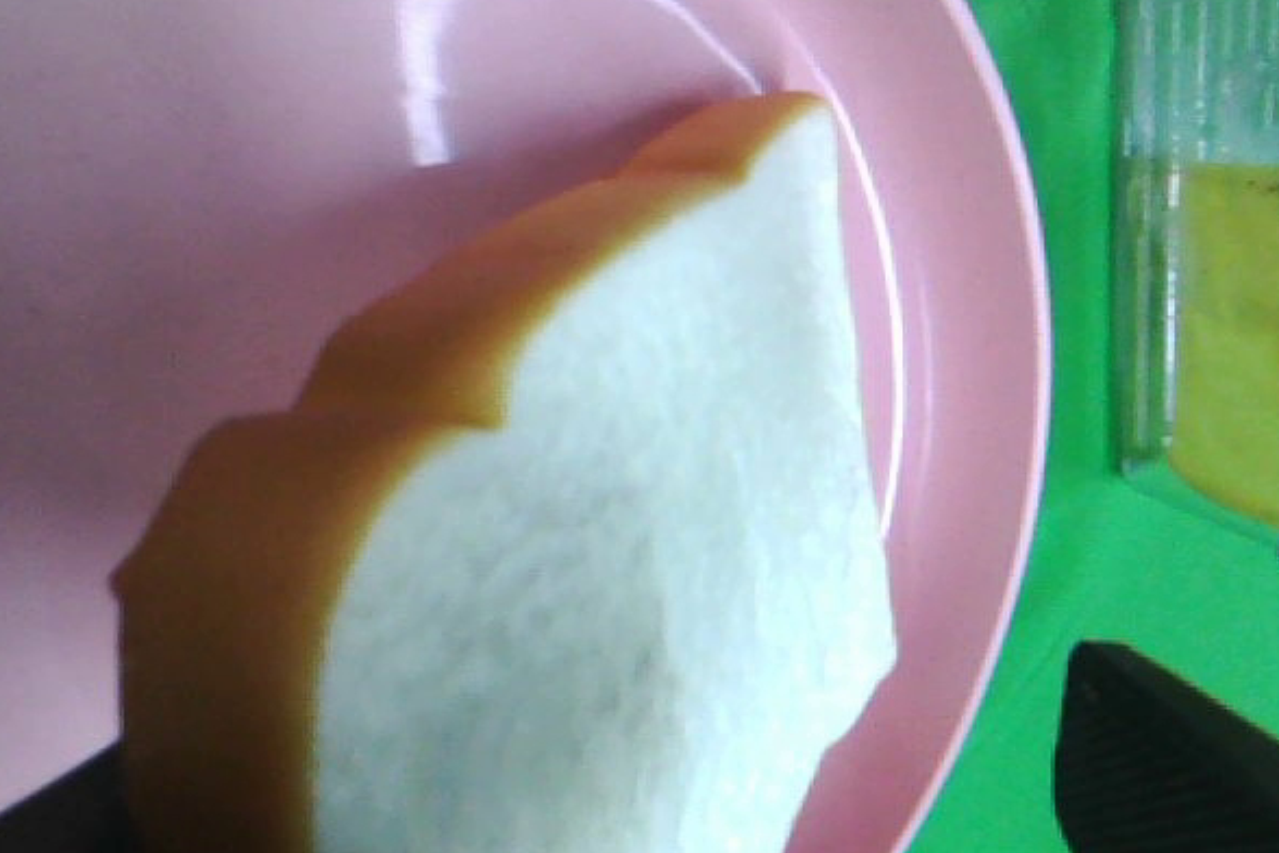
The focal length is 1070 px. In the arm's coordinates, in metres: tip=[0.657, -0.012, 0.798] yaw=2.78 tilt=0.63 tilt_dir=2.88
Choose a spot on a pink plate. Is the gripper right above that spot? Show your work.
Pink plate: pixel (233, 151)
Where the gripper would land: (680, 724)
Error right in the picture ~ -0.027 m
Error up in the picture ~ 0.059 m
Picture right, in the arm's axes = (cos(yaw), sin(yaw)) = (cos(2.78), sin(2.78)) = (-0.935, 0.354)
Picture up, in the arm's axes = (-sin(yaw), cos(yaw)) = (-0.354, -0.935)
Move = error right * picture right + error up * picture up = -0.027 * (-0.935, 0.354) + 0.059 * (-0.354, -0.935) = (0.004, -0.065) m
Goal = tip + move = (0.657, -0.012) + (0.004, -0.065) = (0.661, -0.077) m
Distance to move = sqrt(0.004**2 + (-0.065)**2) = 0.065 m
Lined up (within 0.02 m)? 0.065 >= 0.02, so no
